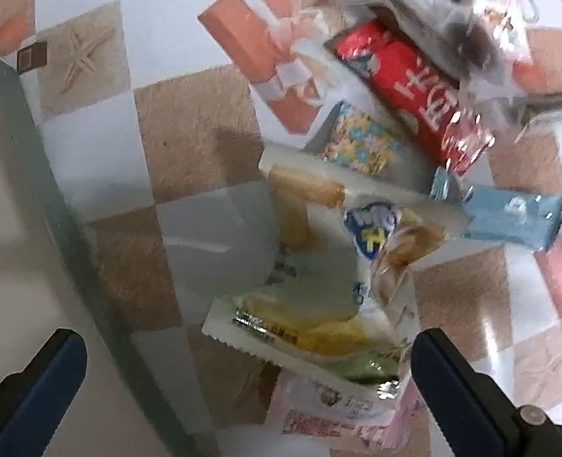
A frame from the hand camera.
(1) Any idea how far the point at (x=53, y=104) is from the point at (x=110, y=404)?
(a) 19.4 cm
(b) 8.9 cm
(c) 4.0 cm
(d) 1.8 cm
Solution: a
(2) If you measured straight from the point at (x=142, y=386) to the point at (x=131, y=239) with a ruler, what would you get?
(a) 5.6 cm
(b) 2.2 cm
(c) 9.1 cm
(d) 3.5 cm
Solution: c
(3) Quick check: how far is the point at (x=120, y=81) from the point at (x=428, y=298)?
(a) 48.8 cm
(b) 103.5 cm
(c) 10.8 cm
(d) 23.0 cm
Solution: d
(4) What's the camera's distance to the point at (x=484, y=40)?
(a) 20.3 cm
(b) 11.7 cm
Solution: a
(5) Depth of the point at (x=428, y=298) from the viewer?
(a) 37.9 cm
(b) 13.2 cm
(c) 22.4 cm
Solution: c
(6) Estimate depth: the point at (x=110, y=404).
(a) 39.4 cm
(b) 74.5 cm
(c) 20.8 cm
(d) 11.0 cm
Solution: c
